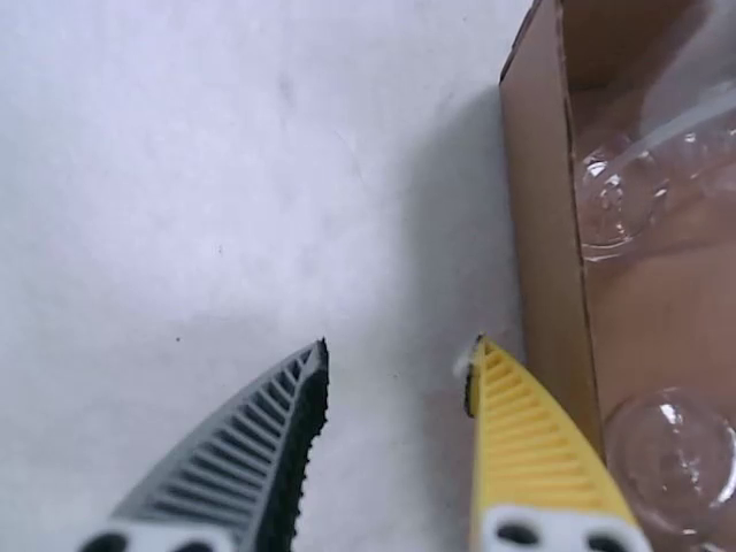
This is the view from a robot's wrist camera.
| range the surface at x=152, y=320 to the surface at x=40, y=242 | 0.041 meters |
| the cardboard box at x=539, y=230 vs the surface at x=672, y=202 farther | The surface at x=672, y=202 |
| spatial distance the surface at x=60, y=454 to the cardboard box at x=539, y=230 | 0.150 meters |
